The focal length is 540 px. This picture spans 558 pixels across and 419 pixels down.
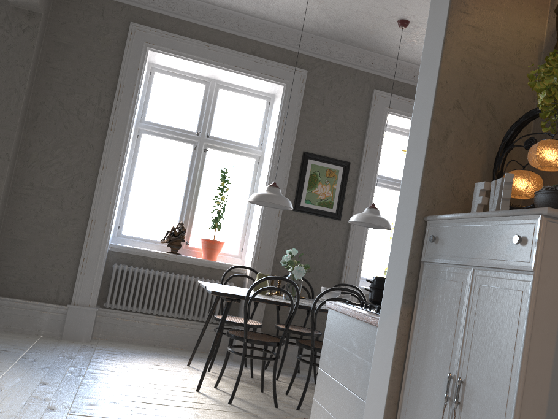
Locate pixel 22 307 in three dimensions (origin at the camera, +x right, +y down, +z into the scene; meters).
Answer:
(-2.25, 0.85, 4.80)

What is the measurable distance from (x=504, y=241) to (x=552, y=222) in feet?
0.54

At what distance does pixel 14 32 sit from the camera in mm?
4739

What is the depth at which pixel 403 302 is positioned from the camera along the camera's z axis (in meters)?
2.05

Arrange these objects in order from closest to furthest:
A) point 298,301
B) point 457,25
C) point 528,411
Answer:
1. point 528,411
2. point 457,25
3. point 298,301

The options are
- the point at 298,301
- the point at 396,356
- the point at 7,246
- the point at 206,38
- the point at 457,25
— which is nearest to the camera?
the point at 396,356

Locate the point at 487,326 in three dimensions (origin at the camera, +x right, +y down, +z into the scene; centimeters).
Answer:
(62, 35, 161)

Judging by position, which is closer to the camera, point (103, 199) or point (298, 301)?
point (298, 301)

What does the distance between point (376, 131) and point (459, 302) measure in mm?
4115

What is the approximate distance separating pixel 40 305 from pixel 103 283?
60 centimetres

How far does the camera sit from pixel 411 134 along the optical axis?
7.43 ft

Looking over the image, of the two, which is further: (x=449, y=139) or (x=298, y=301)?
(x=298, y=301)

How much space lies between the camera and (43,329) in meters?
4.85

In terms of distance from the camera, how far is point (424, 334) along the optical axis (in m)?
1.94

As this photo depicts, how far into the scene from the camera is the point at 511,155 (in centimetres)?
220

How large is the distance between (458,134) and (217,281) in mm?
3637

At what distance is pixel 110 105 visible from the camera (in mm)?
5095

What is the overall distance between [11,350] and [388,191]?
730 centimetres

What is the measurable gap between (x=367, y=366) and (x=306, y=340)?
1967 mm

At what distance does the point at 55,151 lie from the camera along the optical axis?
4.96 m

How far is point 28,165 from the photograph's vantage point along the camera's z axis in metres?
4.90

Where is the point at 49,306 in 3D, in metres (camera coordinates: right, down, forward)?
(-2.03, 0.86, 4.85)

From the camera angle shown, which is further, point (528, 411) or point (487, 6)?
point (487, 6)
